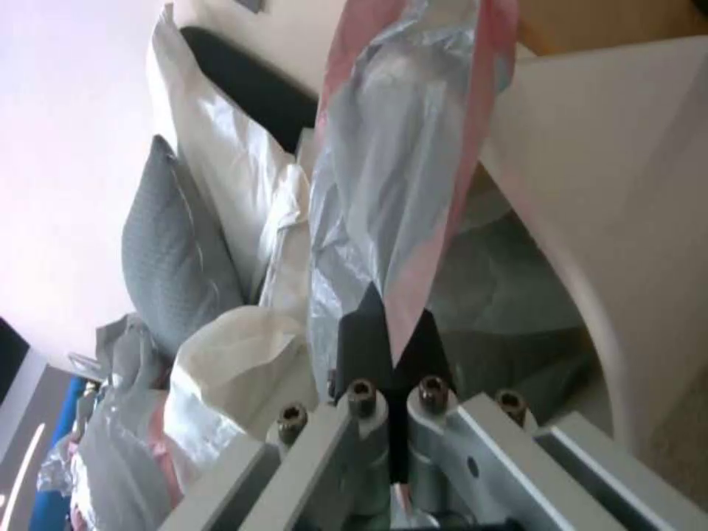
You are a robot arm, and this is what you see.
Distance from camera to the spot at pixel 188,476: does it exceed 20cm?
yes
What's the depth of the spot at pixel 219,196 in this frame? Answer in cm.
74cm
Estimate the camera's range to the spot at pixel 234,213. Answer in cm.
74cm
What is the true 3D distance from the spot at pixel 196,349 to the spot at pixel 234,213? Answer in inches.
14in
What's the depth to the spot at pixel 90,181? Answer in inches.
45in
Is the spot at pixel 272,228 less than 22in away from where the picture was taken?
no
